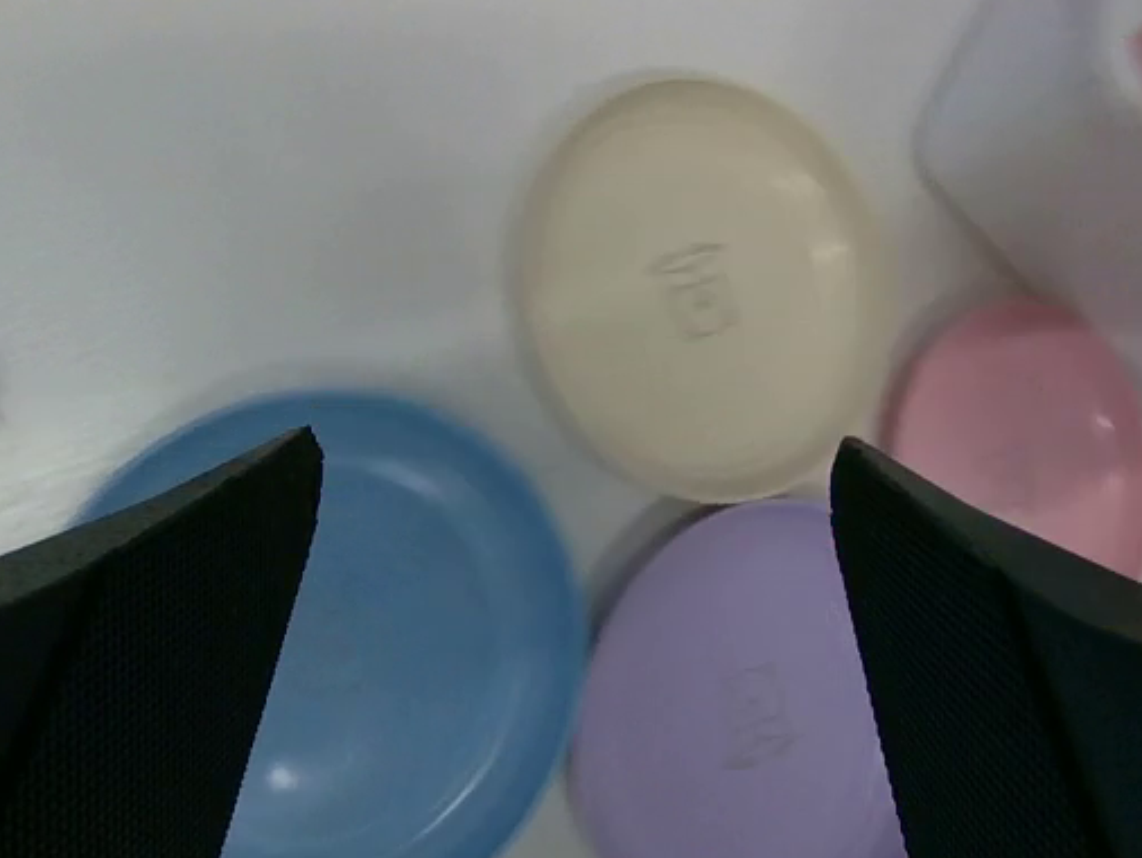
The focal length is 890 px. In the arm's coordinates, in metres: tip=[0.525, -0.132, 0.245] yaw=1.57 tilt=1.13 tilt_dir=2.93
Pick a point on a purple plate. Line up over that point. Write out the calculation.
Purple plate: at (727, 748)
Where the gripper would land: (364, 487)
Offset right in the picture ≈ 0.172 m
Offset up in the picture ≈ -0.114 m
Picture right, in the arm's axes = (cos(yaw), sin(yaw)) = (cos(1.57), sin(1.57)) = (0.001, 1.000)
Picture up, in the arm's axes = (-sin(yaw), cos(yaw)) = (-1.000, 0.001)
Move = offset right · picture right + offset up · picture up = 0.172 · (0.001, 1.000) + (-0.114) · (-1.000, 0.001) = (0.114, 0.172) m
Goal = tip + move = (0.525, -0.132) + (0.114, 0.172) = (0.639, 0.040) m
Distance to move = √(0.114² + 0.172²) = 0.206 m
Lined up before the move (within 0.02 m)? 0.206 ≥ 0.02, so no
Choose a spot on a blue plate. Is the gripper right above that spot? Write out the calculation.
Blue plate: at (432, 664)
Where the gripper would land: (364, 487)
Offset right in the picture ≈ 0.031 m
Offset up in the picture ≈ -0.069 m
Picture right, in the arm's axes = (cos(yaw), sin(yaw)) = (cos(1.57), sin(1.57)) = (0.001, 1.000)
Picture up, in the arm's axes = (-sin(yaw), cos(yaw)) = (-1.000, 0.001)
Move = offset right · picture right + offset up · picture up = 0.031 · (0.001, 1.000) + (-0.069) · (-1.000, 0.001) = (0.069, 0.031) m
Goal = tip + move = (0.525, -0.132) + (0.069, 0.031) = (0.594, -0.101) m
Distance to move = √(0.069² + 0.031²) = 0.076 m
Lined up (within 0.02 m)? 0.076 ≥ 0.02, so no
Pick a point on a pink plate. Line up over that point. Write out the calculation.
Pink plate: at (1018, 409)
Where the gripper would land: (364, 487)
Offset right in the picture ≈ 0.366 m
Offset up in the picture ≈ 0.054 m
Picture right, in the arm's axes = (cos(yaw), sin(yaw)) = (cos(1.57), sin(1.57)) = (0.001, 1.000)
Picture up, in the arm's axes = (-sin(yaw), cos(yaw)) = (-1.000, 0.001)
Move = offset right · picture right + offset up · picture up = 0.366 · (0.001, 1.000) + 0.054 · (-1.000, 0.001) = (-0.054, 0.366) m
Goal = tip + move = (0.525, -0.132) + (-0.054, 0.366) = (0.471, 0.234) m
Distance to move = √((-0.054)² + 0.366²) = 0.370 m
Lined up before the move (within 0.02 m)? 0.370 ≥ 0.02, so no
